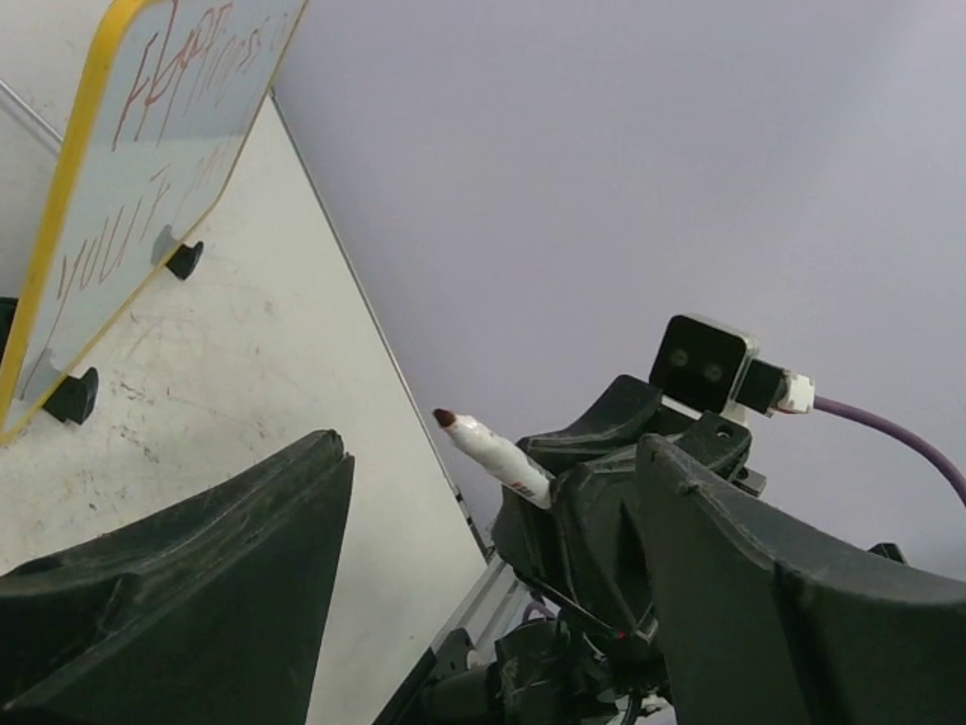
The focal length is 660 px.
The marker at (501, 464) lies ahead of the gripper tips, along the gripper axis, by 1 cm.
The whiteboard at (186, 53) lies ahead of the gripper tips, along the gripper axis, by 18 cm.
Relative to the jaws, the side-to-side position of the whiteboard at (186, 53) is 12 cm left.
